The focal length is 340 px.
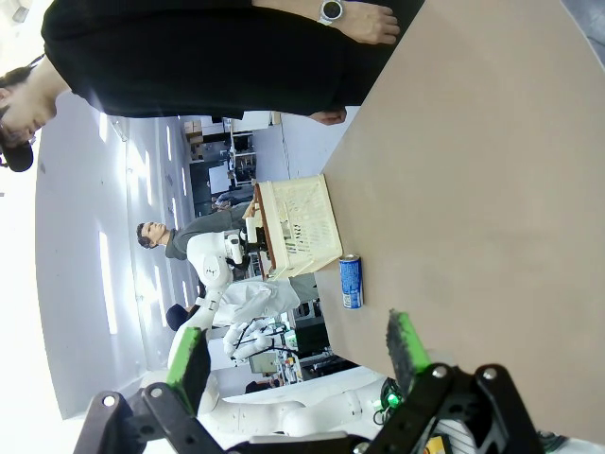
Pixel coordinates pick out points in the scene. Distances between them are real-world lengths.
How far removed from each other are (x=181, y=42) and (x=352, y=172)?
1.554ft

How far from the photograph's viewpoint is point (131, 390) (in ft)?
10.03

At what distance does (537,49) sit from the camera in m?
0.24

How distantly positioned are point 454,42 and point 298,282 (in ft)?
6.33

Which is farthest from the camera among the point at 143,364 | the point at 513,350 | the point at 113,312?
the point at 143,364

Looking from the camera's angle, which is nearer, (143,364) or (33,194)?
(33,194)

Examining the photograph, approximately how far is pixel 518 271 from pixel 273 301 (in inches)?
72.95

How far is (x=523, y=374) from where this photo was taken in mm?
335

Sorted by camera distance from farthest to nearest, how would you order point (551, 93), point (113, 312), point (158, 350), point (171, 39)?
1. point (158, 350)
2. point (113, 312)
3. point (171, 39)
4. point (551, 93)

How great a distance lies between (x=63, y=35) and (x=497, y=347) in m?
0.86

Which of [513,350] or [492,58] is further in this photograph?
[513,350]

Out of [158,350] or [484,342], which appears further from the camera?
[158,350]

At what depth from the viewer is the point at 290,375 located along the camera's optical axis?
321.2 cm

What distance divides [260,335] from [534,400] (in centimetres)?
315.0

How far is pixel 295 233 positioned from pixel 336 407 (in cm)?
61.4

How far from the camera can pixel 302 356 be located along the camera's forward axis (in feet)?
9.89

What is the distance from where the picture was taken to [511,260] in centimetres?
34.8

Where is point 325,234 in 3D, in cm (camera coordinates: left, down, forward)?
(-6.5, 0.2, 93.8)

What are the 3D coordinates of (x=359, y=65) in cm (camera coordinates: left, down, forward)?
(-12.3, -35.8, 65.8)

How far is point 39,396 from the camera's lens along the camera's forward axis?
158.5cm

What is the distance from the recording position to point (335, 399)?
1.07 m

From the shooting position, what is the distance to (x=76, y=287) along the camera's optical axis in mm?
2452

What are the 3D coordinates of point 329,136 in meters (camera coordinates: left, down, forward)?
(-0.219, -0.775, 2.637)
